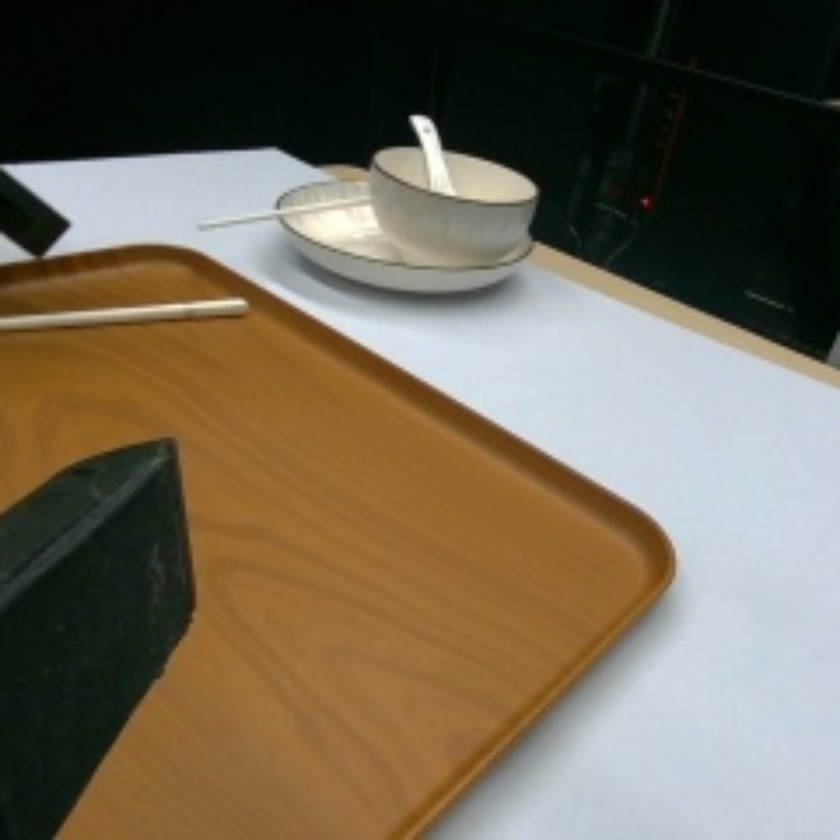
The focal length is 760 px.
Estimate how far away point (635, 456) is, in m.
0.382
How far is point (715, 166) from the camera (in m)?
2.112
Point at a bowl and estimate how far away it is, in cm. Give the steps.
Pixel: (467, 229)
Edge pixels: (373, 201), (529, 218)
Span in the image = √((529 − 373)² + (218 − 201)²) = 157 px
Actual span ≈ 10.2 cm
Depth = focal length × actual span / span in the image = 760 × 10.2 / 157 = 49.4 cm
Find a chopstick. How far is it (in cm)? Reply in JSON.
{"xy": [225, 306], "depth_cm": 42.6}
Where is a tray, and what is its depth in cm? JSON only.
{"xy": [432, 572], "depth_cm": 28.3}
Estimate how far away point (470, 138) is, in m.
2.398
